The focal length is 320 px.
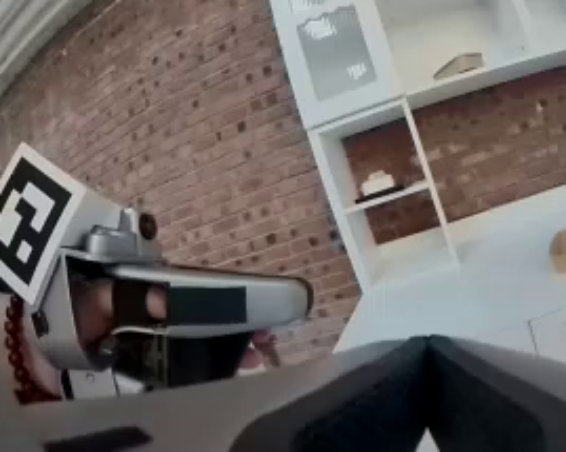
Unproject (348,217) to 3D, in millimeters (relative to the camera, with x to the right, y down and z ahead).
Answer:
(188, -23, 942)

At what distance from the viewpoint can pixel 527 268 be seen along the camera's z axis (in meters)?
0.585

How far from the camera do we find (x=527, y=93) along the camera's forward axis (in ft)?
2.760

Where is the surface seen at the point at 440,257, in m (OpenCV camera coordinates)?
(0.476, 0.111, 0.907)

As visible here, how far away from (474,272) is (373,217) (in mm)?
504

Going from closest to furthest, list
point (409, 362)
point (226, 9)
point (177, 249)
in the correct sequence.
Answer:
1. point (409, 362)
2. point (226, 9)
3. point (177, 249)

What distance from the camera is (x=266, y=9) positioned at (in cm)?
123.0

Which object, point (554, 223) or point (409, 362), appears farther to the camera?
point (554, 223)

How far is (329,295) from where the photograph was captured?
4.370 ft

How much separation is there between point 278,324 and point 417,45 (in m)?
1.096

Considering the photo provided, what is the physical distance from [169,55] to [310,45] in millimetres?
921

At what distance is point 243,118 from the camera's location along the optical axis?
1353 millimetres

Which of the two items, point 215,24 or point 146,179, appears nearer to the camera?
point 215,24

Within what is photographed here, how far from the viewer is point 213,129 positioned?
56.06 inches

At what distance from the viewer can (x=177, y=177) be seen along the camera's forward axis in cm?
155.2

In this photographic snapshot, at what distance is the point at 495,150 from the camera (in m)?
0.939

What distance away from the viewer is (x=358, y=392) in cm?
7.5

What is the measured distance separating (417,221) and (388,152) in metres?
0.286

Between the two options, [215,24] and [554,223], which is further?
[215,24]

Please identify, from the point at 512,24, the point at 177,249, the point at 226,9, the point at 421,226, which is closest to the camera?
the point at 512,24

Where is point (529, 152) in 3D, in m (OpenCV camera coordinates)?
(0.868, -0.259, 0.883)

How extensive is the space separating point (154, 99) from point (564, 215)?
5.921 feet

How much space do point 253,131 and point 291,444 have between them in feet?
4.458
